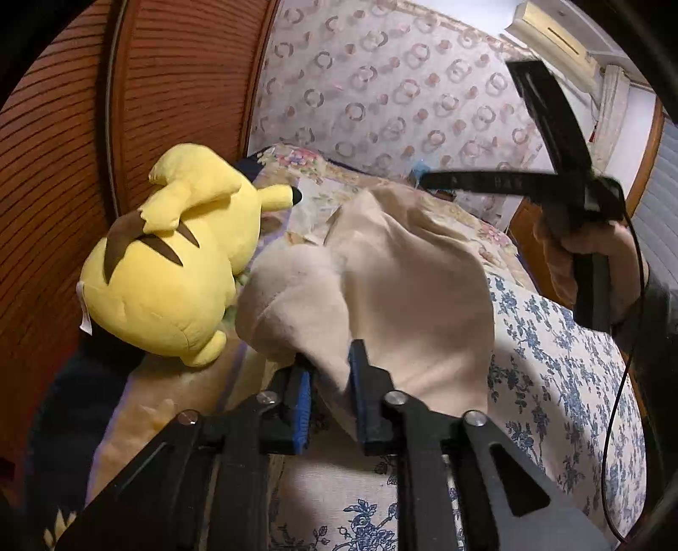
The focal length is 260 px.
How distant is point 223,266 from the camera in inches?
14.45

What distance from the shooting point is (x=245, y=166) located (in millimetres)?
910

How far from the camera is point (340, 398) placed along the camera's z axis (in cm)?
9.3

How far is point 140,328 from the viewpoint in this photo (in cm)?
23.8

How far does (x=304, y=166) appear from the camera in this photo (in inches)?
41.66

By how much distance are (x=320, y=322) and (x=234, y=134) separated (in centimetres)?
101.1

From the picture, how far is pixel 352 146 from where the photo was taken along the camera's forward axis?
1.706m

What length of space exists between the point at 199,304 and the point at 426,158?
74.03 inches

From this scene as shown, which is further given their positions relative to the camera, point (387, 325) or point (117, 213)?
point (117, 213)

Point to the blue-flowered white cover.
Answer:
[564,356]

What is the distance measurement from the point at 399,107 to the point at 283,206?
1.512 metres

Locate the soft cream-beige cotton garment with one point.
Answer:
[394,271]

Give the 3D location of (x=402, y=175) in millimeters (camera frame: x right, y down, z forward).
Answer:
(529, -818, 1779)

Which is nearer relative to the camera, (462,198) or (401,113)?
(401,113)

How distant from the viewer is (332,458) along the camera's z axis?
0.383 ft

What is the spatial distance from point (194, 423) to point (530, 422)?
254mm

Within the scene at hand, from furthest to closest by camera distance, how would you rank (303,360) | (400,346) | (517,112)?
(517,112) > (400,346) > (303,360)

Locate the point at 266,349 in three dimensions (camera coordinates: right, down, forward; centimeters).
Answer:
(-2.8, 2.8, 11.0)

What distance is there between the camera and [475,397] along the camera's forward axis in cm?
15.4
